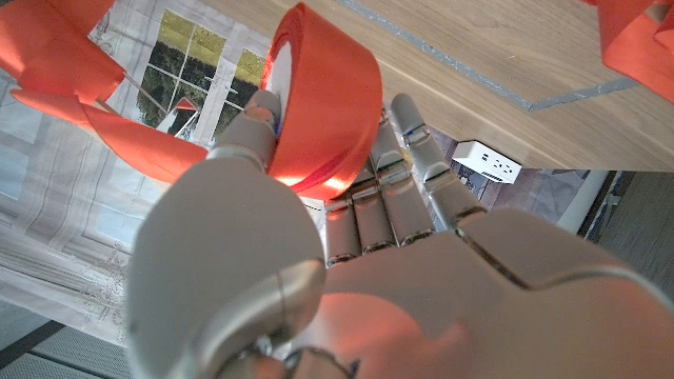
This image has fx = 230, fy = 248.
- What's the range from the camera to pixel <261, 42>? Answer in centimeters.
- I'd estimate 56.8 cm.
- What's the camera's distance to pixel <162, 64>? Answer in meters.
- Roughly 0.564 m.
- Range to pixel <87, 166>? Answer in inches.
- I'd estimate 22.8 in.
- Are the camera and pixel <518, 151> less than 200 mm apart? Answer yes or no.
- No.
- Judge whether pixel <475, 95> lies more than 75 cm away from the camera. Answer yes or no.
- No.
